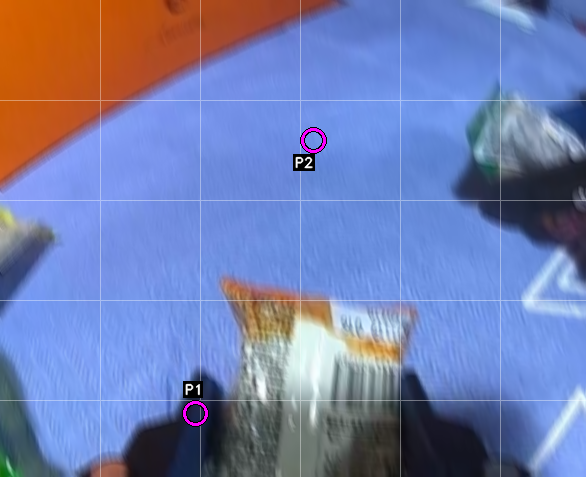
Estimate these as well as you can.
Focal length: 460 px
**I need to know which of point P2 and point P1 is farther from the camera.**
point P2

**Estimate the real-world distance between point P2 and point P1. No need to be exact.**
15cm

